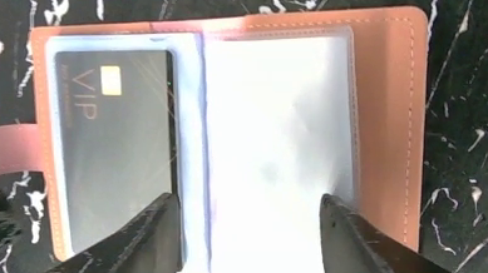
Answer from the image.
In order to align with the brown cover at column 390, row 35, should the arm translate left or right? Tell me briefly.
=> Should be right.
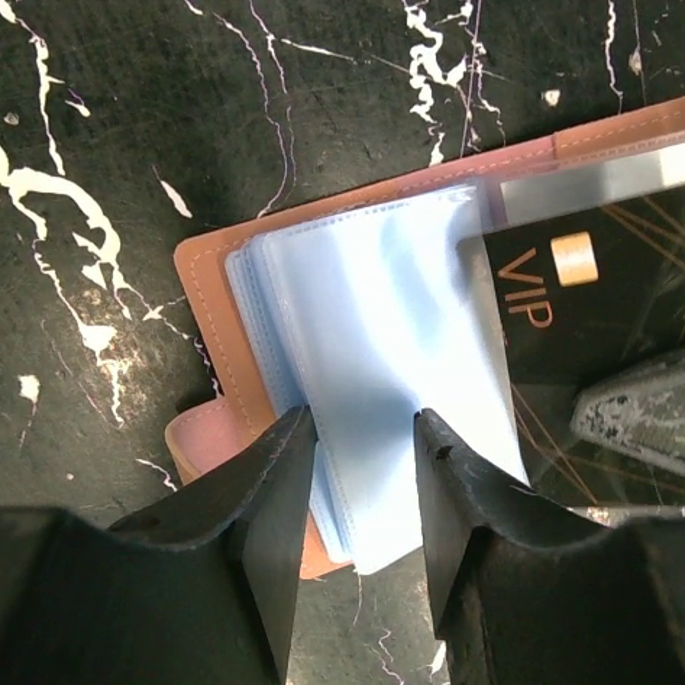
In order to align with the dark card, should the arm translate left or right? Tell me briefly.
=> Should be right.
